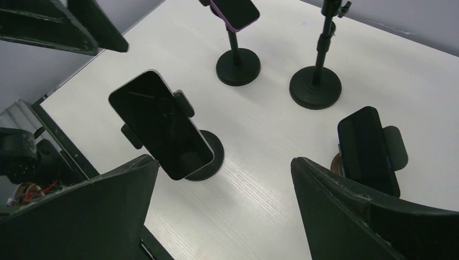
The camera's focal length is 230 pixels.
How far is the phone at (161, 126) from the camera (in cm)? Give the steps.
Real size ~ 14.4 cm
Opposite edges: (129, 81), (193, 172)
Size in the image = sqrt((193 - 129)**2 + (172 - 81)**2) = 111 px
Distance from the camera = focal length * real size / size in the image = 230 * 14.4 / 111 = 29.8 cm
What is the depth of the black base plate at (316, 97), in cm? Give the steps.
Real size ~ 10.9 cm
Opposite edges: (289, 84), (340, 91)
Size in the image = sqrt((340 - 289)**2 + (91 - 84)**2) = 51 px
Distance from the camera = focal length * real size / size in the image = 230 * 10.9 / 51 = 49.2 cm
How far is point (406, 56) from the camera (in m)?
0.529
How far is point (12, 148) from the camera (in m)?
0.417
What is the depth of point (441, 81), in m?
0.489
